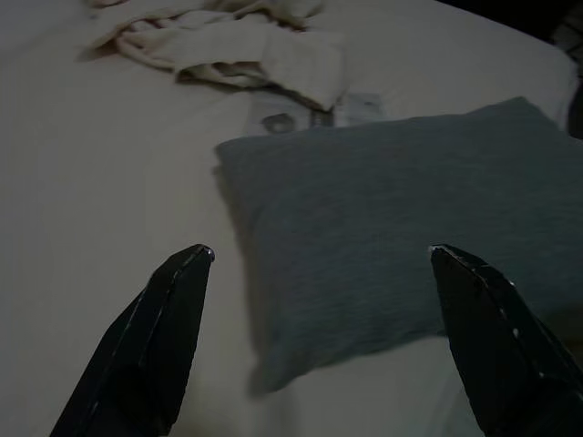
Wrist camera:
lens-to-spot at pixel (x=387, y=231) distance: 0.294 m
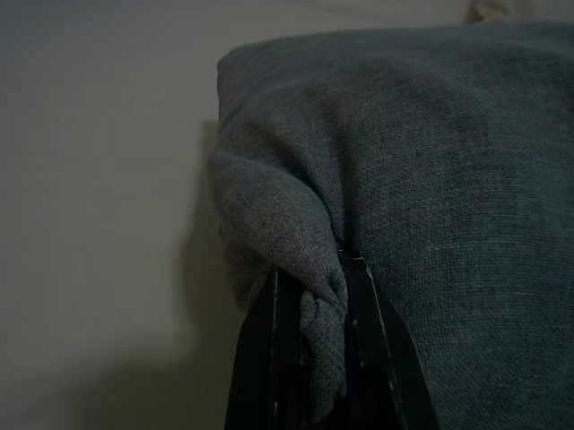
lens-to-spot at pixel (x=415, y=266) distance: 0.090 m
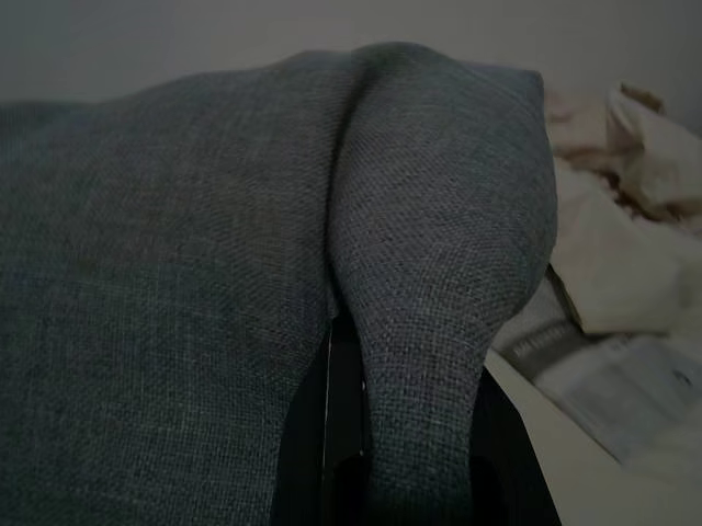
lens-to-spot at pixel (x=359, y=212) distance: 0.095 m
